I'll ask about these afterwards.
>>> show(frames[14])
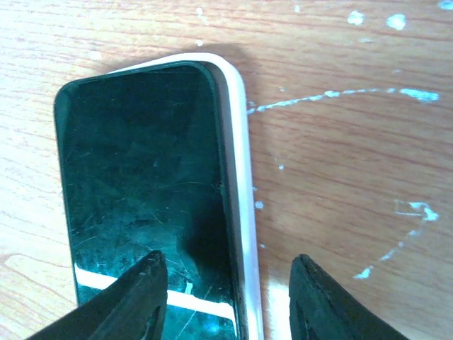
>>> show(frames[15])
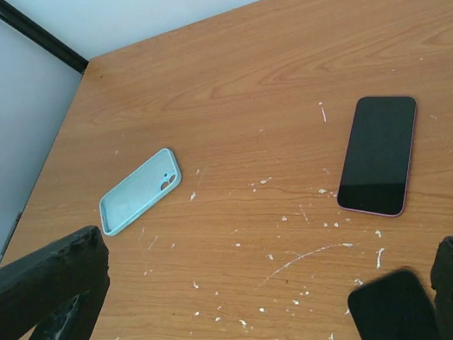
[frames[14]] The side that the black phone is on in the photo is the left.
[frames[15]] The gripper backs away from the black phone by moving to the left.
